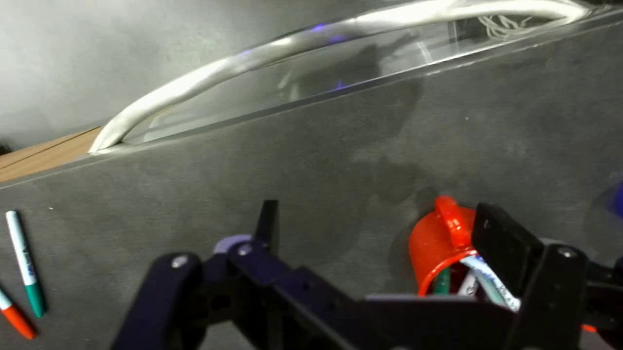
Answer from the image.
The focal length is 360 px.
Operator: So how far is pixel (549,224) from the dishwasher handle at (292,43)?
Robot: Around 310mm
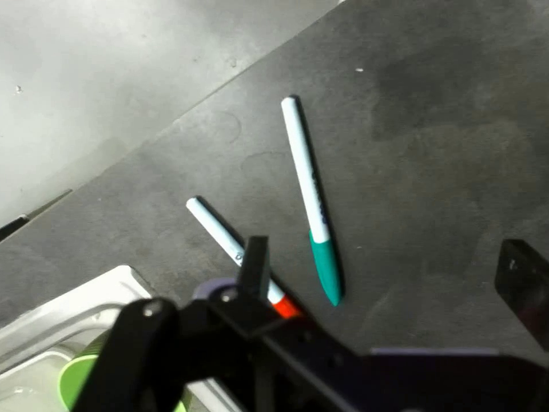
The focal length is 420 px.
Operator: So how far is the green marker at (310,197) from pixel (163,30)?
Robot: Around 1035mm
